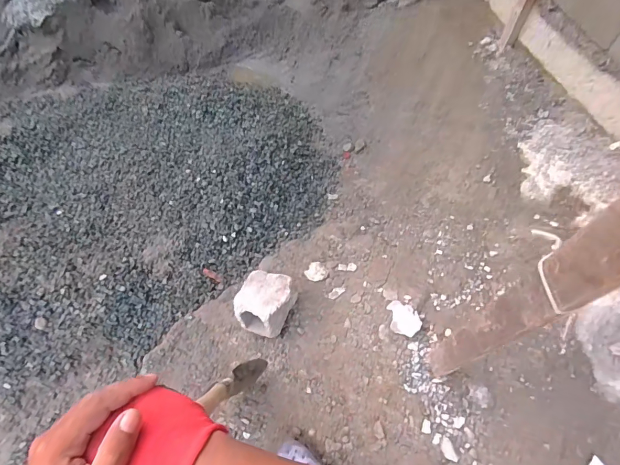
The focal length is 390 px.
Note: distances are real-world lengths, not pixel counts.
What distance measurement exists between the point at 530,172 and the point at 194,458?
1644 millimetres

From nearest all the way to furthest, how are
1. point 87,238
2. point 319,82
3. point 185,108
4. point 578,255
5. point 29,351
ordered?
point 578,255 → point 29,351 → point 87,238 → point 185,108 → point 319,82

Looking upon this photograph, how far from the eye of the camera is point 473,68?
71.87 inches

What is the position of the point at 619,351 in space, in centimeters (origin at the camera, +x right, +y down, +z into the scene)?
(100.7, 38.7, 128.1)

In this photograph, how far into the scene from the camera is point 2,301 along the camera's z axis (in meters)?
1.415

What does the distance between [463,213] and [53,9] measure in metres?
2.105

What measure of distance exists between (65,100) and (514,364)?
2298 mm

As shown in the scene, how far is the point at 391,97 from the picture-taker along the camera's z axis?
1.945 metres

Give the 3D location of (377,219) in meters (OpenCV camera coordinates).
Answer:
(0.288, -0.055, 1.663)

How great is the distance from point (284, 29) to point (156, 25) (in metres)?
0.666

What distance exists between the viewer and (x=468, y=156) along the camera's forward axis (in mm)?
1689

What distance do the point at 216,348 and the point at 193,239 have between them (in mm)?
460

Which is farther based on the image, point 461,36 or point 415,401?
point 461,36

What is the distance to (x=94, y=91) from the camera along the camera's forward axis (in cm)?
199.9

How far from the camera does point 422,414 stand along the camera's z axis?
1179 millimetres

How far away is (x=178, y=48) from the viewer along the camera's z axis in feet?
6.761

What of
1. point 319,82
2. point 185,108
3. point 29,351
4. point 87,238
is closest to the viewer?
point 29,351

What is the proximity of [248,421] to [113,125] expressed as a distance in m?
1.454

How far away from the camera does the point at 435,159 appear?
1747 millimetres

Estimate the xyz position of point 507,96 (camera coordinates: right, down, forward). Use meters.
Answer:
(0.872, -0.603, 1.733)

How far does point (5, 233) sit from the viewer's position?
150.8cm

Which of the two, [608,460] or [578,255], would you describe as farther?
[608,460]

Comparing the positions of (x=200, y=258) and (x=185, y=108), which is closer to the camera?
(x=200, y=258)
